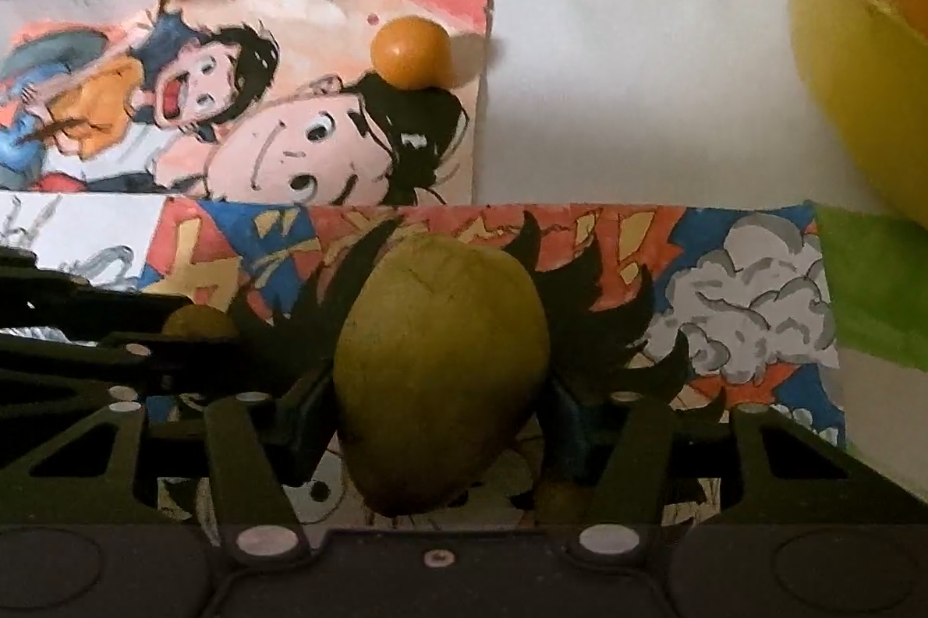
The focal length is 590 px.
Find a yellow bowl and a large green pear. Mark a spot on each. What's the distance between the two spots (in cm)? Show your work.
Yellow bowl: pixel (890, 94), depth ~ 12.6 cm
Large green pear: pixel (443, 344), depth ~ 11.4 cm
Gap across the image ~ 14.1 cm
Depth gap = 12.6 - 11.4 = 1.2 cm
Total distance = sqrt(gap across the image**2 + depth gap**2) = sqrt(14.1**2 + 1.2**2) = 14.2 cm
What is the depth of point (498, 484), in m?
0.16
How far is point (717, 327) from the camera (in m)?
0.17
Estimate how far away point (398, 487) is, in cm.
11.4
